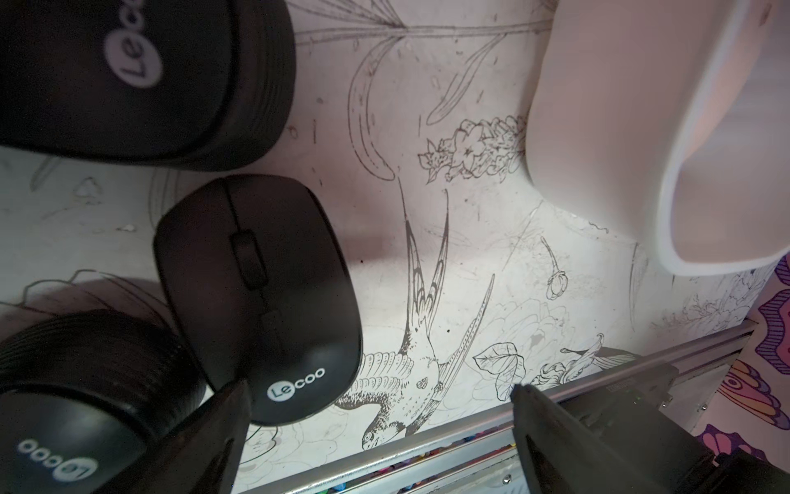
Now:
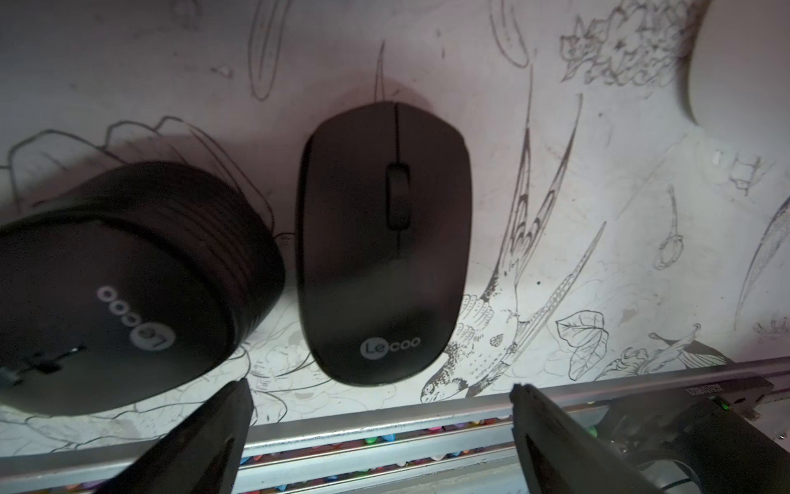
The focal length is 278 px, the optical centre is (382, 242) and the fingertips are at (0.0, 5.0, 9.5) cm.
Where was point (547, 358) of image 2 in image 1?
[473, 388]
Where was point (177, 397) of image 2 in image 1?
out of view
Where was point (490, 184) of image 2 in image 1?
[385, 266]
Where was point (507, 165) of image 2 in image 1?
[396, 249]
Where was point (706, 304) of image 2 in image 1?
[602, 317]
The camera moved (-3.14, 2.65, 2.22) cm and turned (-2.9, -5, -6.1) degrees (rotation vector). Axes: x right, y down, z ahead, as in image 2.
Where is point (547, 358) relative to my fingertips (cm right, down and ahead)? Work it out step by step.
Match in image 1: (473, 388)
Lens distortion: small
Without the rotation = (473, 388) rotated by (2.9, 5, 6.1) degrees = (482, 385)
Parallax in x = 482 − 547 = -65 px
Pixels from centre = 482 − 382 = 100 px
Depth = (focal length × move right − pixels from centre × move ahead) / parallax = (278 × (-3.14) − 100 × 2.22) / (-65) = (-872.92 − 222) / (-65) = -1094.92 / (-65) = 16.8 cm
Right of the camera ≈ 10.0 cm
Down from the camera ≈ 6.6 cm
From the fingertips = (right, down, depth) − fingertips = (10.0, 6.6, 16.8) − (0.0, 5.0, 9.5) = (10.0, 1.6, 7.3) cm
Between the fingers? no
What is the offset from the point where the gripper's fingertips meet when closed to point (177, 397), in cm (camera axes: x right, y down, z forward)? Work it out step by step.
Match in image 1: out of view, so can't triangulate
Estimated depth ≈ 11.8 cm
Right of the camera ≈ -8.7 cm
Down from the camera ≈ 6.2 cm
From the fingertips = (right, down, depth) − fingertips = (-8.7, 6.2, 11.8) − (0.0, 5.0, 9.5) = (-8.7, 1.2, 2.3) cm
Between the fingers? no
